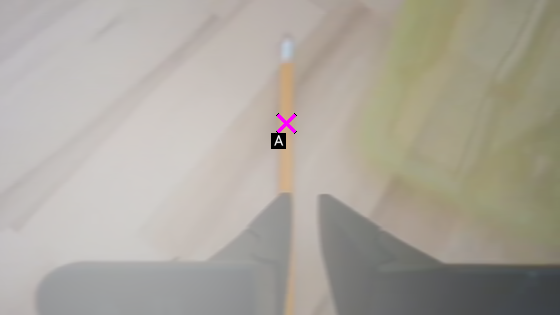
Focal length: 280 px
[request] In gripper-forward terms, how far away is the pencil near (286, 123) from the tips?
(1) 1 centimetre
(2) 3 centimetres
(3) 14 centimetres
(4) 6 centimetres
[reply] 4
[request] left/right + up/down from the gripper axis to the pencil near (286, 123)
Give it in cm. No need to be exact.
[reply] Left by 1 centimetre; up by 2 centimetres.
